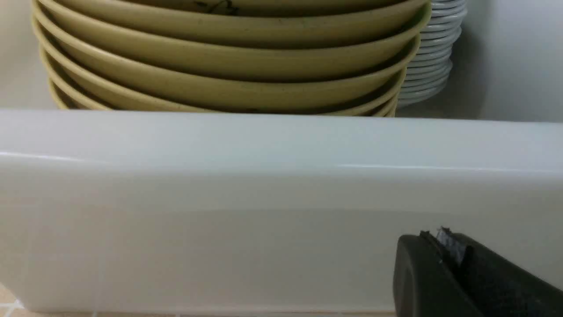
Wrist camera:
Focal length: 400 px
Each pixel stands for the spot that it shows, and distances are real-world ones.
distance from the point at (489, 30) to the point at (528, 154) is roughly 28.0 centimeters
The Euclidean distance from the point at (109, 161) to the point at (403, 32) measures 13.1 centimeters.
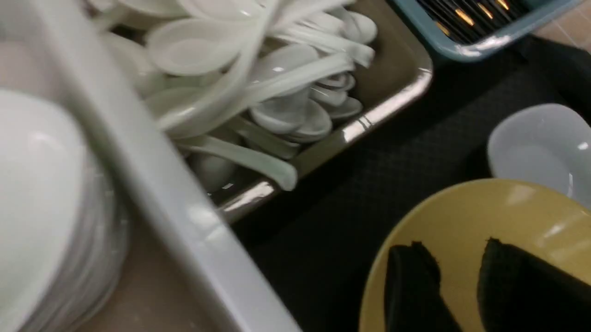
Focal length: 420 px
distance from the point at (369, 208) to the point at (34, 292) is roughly 26.3 centimeters
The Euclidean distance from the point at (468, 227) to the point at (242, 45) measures 22.0 centimeters.
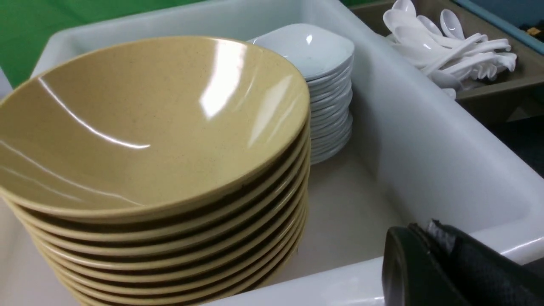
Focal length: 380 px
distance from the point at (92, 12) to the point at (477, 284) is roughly 63.0 centimeters
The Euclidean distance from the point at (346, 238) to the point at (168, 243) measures 23.9 centimeters.
